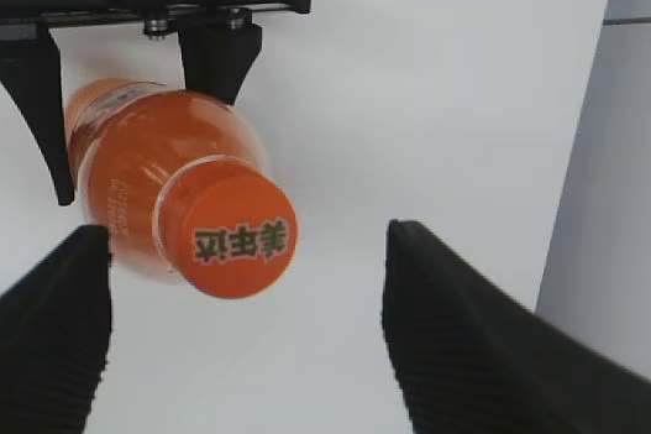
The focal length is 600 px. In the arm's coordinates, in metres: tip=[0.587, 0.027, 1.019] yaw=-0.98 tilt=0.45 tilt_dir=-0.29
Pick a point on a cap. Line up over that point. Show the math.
Cap: pixel (229, 231)
Going straight down, the gripper lands at: (229, 250)
Gap right in the image ~ 0.000 m
Gap up in the image ~ 0.005 m
Image right, in the arm's axes = (cos(yaw), sin(yaw)) = (cos(-0.98), sin(-0.98)) = (0.557, -0.830)
Image up, in the arm's axes = (-sin(yaw), cos(yaw)) = (0.830, 0.557)
Move = gap right * image right + gap up * image up = 0.000 * (0.557, -0.830) + 0.005 * (0.830, 0.557) = (0.004, 0.003) m
New position = tip + move = (0.587, 0.027) + (0.004, 0.003) = (0.591, 0.030) m
Length of the move = sqrt(0.004**2 + 0.003**2) = 0.005 m
Already lined up (within 0.02 m)? 0.005 < 0.02, so yes
